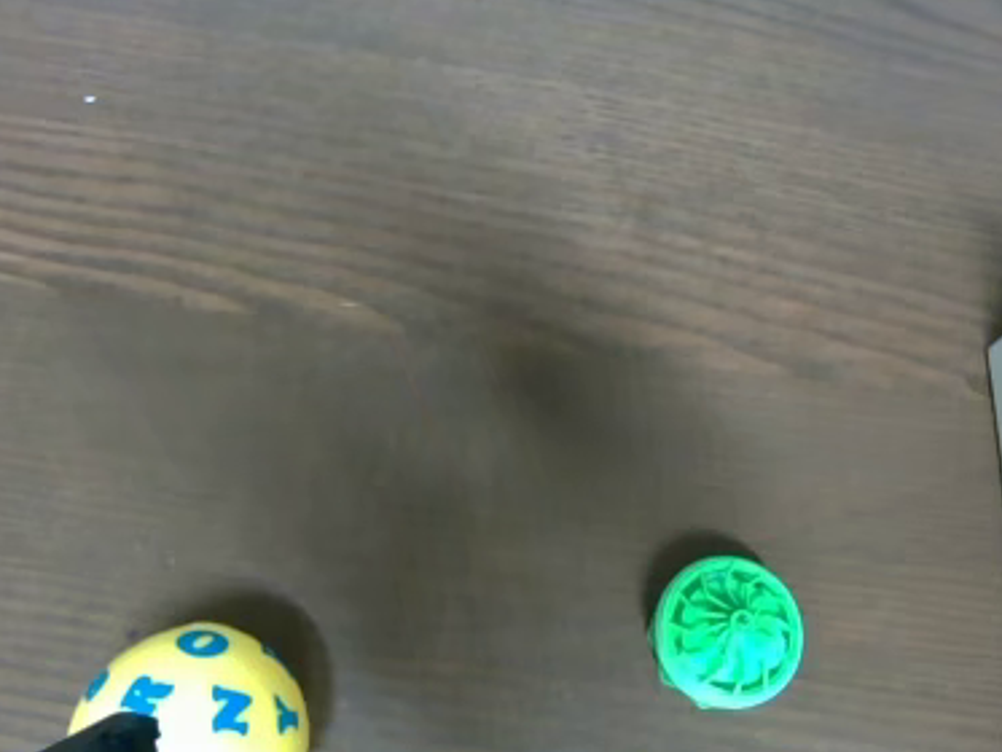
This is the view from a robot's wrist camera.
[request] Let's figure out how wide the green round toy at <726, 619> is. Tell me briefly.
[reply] About 0.052 m across.
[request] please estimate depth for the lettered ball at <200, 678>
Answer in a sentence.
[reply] The depth is 0.240 m.
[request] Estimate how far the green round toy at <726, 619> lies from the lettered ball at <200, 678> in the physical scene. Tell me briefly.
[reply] About 0.166 m.
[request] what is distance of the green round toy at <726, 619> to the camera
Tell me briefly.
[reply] About 0.298 m.
